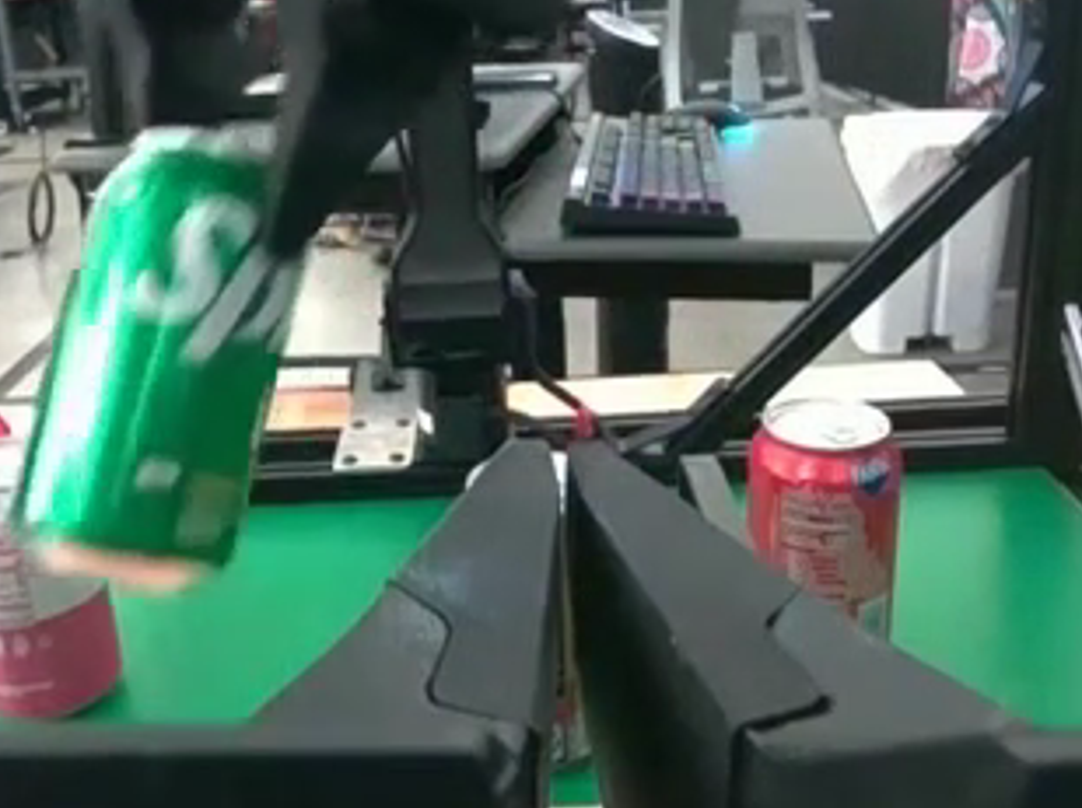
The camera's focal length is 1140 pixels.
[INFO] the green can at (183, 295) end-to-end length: 12.5 centimetres
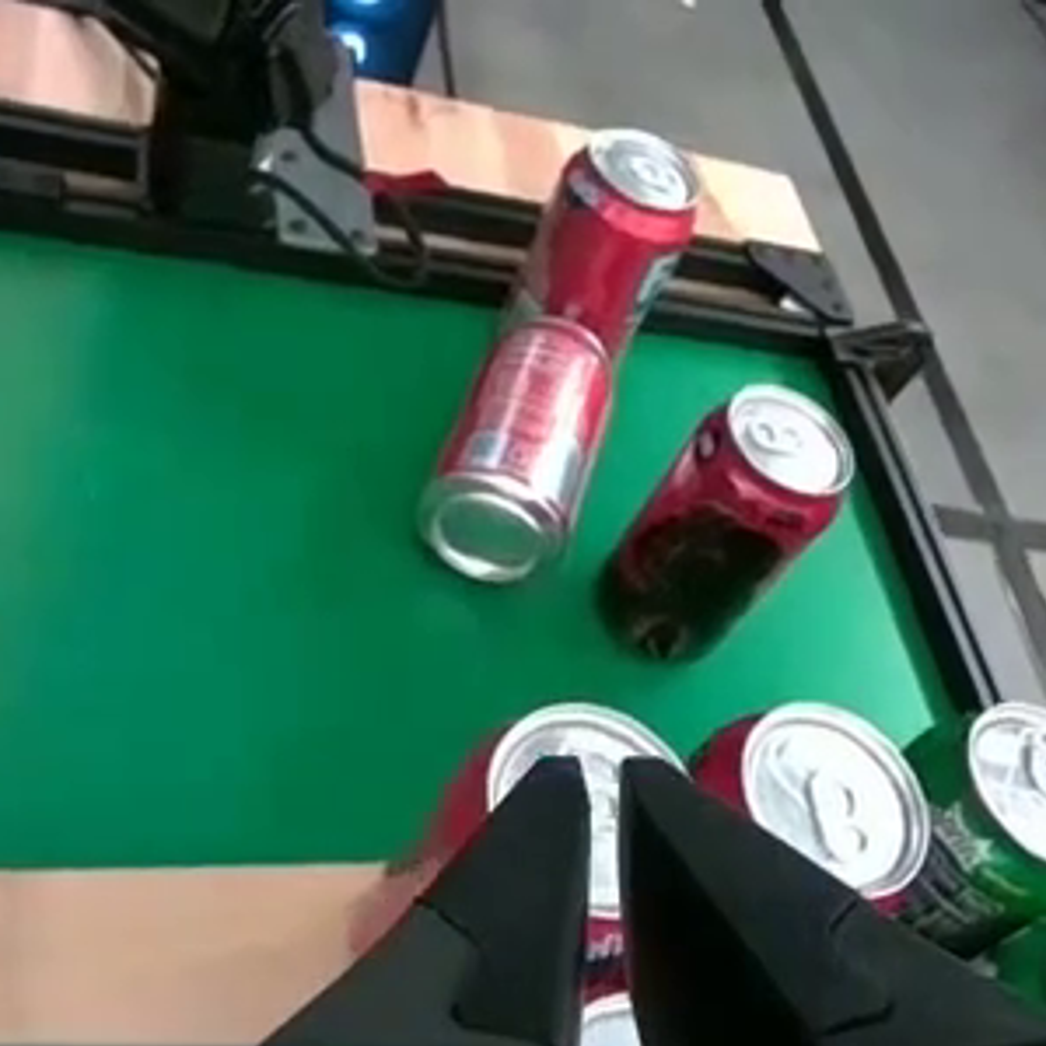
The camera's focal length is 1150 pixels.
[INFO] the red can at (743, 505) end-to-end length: 12.5 centimetres
